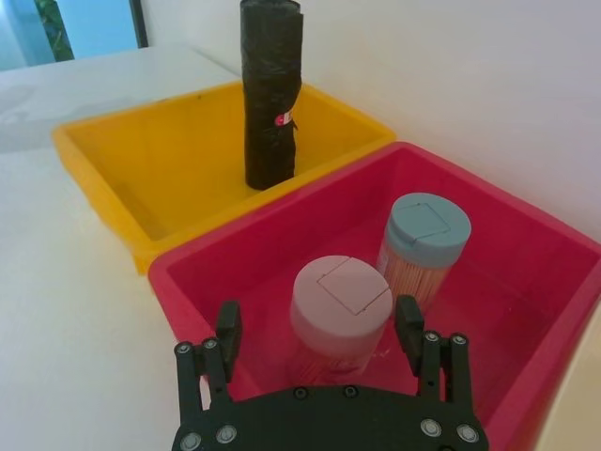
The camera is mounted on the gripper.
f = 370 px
<question>Work out how far the small red label near (283, 119) is from the pink-lidded jar near (341, 305).
A) 9.6 cm
B) 18.3 cm</question>
<answer>B) 18.3 cm</answer>
<question>From this vantage point, how far off is the pink-lidded jar near (341, 305)?
A) 80.0 cm
B) 17.1 cm
C) 37.0 cm
D) 7.9 cm</question>
<answer>B) 17.1 cm</answer>
<question>Quick one: depth of the small red label near (283, 119)?
A) 120.8 cm
B) 241.6 cm
C) 30.2 cm
D) 60.4 cm</question>
<answer>C) 30.2 cm</answer>
